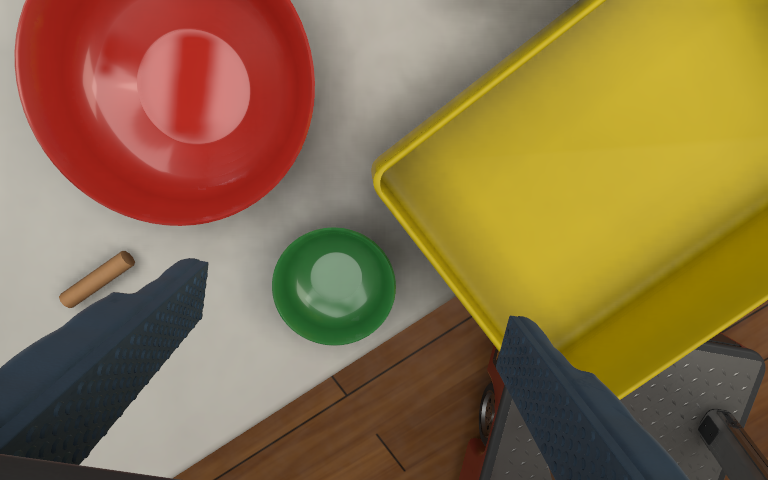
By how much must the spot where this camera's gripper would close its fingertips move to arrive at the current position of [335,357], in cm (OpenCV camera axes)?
(-2.9, 6.6, 21.5)

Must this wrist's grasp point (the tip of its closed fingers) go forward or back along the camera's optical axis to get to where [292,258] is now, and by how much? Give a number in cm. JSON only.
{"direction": "forward", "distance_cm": 17.8}

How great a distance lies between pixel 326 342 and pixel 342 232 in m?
0.084

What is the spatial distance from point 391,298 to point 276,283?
0.084 metres

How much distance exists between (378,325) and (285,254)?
0.086 m

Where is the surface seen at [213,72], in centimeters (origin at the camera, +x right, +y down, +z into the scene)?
(-12.1, -11.9, 36.2)

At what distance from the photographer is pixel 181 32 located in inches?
13.99

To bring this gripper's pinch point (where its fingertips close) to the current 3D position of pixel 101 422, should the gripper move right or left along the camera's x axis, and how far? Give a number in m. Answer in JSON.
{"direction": "left", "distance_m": 0.058}

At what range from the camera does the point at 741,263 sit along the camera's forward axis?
366mm

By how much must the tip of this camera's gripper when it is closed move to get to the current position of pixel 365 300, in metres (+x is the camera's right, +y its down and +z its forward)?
(-0.004, 0.017, 0.194)

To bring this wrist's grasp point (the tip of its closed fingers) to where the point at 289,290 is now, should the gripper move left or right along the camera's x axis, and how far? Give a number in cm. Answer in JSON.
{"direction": "left", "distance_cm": 6.1}

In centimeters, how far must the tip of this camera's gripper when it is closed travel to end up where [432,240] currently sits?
20.0

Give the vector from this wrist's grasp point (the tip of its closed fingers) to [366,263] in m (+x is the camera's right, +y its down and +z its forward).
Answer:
(-0.003, -0.013, 0.189)

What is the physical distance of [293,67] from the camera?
0.345m

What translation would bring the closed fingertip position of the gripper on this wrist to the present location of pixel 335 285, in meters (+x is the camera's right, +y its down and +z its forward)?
(-0.027, 0.005, 0.194)

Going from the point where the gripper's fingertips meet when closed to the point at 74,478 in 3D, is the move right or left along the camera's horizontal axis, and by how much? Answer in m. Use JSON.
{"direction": "left", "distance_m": 0.030}

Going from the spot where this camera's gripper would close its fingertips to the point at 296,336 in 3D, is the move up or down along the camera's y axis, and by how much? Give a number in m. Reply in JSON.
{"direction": "down", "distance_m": 0.048}

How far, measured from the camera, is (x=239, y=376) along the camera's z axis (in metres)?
0.421

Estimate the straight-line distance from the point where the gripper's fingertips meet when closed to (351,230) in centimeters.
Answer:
16.1

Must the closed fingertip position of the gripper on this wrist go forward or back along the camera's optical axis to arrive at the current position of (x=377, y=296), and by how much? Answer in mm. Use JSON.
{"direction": "forward", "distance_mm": 190}
